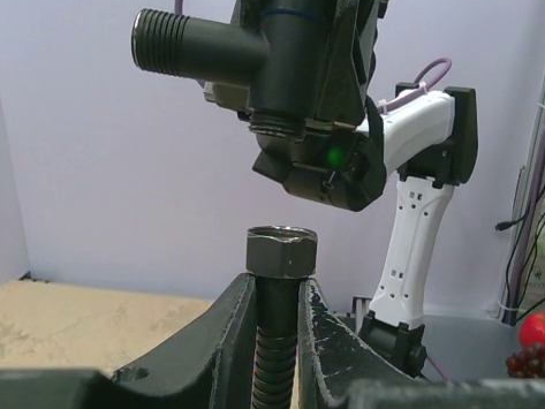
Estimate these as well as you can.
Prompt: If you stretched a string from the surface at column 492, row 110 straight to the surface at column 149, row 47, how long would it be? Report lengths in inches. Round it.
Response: Around 30 inches.

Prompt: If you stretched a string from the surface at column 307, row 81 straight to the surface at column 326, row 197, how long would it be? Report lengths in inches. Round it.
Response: Around 9 inches.

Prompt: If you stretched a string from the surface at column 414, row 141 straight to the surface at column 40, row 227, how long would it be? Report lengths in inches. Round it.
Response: Around 34 inches.

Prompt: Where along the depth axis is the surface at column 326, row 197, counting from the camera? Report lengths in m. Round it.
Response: I'd say 0.37 metres.

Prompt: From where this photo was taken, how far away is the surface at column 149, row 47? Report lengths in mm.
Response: Close to 150 millimetres.

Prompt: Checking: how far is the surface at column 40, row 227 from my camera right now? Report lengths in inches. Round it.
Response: 40 inches, roughly.

